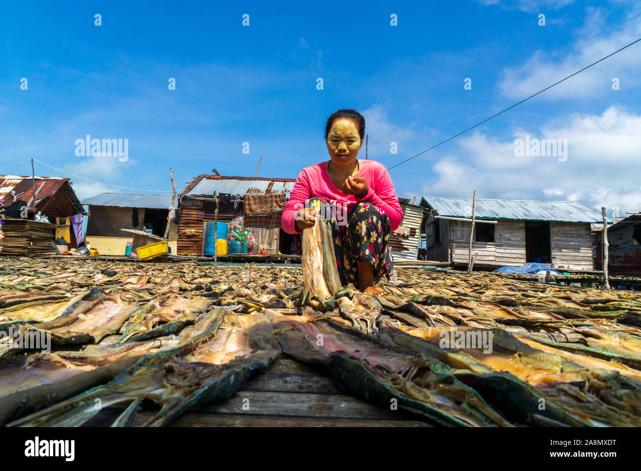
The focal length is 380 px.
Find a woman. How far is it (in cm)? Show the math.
Location: (348, 204)
Endpoints: (329, 116), (368, 293)
Span in pixels = √((368 − 329)² + (293 − 116)²) = 181 px
Real span ≈ 101.5 cm
Depth = focal length × real span / span in pixels = 380 × 101.5 / 181 = 213.1 cm
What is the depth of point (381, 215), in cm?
209.6
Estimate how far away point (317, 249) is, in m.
2.039
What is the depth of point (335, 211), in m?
2.168
